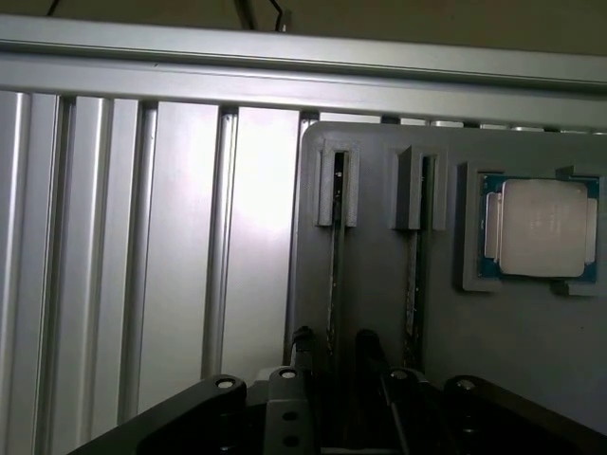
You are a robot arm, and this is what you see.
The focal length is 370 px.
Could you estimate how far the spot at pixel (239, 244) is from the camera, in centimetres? 18.1 centimeters.
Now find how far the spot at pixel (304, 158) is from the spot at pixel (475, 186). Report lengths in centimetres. 7.7 centimeters.
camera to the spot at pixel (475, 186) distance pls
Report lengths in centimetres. 16.3 centimeters.
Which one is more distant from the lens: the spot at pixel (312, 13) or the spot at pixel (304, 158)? The spot at pixel (312, 13).
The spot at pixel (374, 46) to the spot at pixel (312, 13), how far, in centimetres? 99.6 centimeters.
